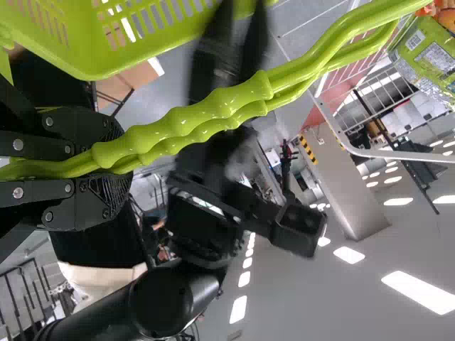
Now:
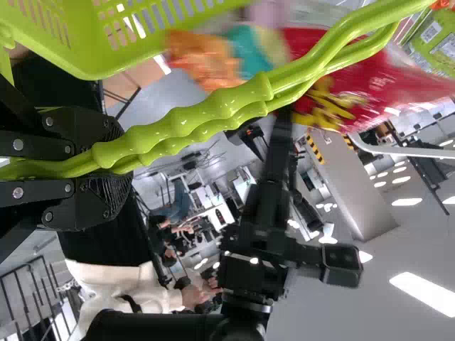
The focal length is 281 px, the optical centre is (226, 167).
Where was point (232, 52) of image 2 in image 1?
moved
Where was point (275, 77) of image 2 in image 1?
moved
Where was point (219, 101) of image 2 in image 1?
moved
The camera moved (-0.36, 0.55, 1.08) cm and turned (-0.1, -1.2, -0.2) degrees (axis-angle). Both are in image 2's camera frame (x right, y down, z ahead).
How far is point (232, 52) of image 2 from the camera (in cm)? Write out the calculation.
In image 1: it moved, so can't triangulate
Estimated depth ≈ 26.3 cm
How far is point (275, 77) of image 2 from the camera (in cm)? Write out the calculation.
In image 1: it moved, so can't triangulate
Estimated depth ≈ 14.5 cm
